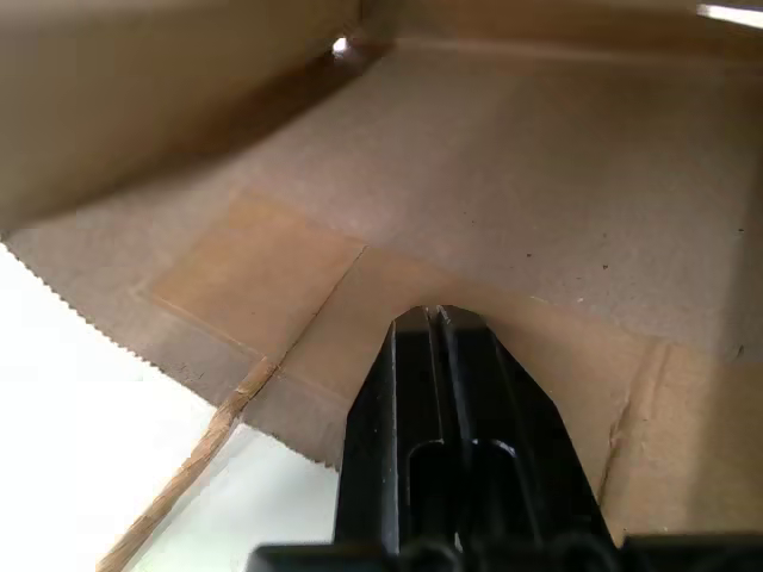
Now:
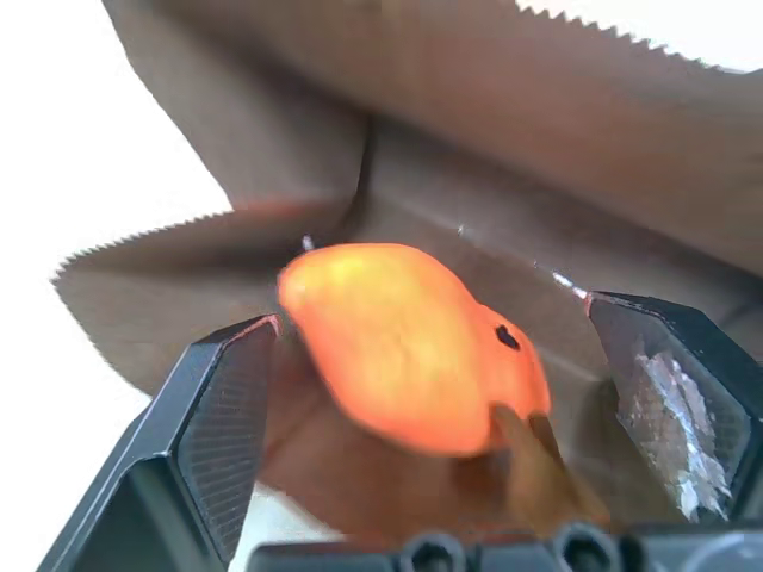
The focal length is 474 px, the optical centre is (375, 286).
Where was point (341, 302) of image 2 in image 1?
out of view
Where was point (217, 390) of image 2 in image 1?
on the gripper
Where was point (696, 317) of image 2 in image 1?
on the gripper
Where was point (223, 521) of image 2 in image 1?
on the gripper
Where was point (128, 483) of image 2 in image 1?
on the gripper
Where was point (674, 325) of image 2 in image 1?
on the gripper
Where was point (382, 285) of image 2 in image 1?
out of view
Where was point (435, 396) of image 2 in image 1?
out of view
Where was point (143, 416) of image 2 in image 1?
on the gripper
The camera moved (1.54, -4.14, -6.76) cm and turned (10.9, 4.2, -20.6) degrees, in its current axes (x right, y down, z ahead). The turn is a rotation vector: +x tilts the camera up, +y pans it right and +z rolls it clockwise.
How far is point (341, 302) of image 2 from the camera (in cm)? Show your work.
In image 1: out of view, so can't triangulate
Depth: about 11.7 cm
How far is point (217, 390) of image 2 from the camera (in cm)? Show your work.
In image 1: it moves with the camera, so can't triangulate
Depth: about 7.4 cm
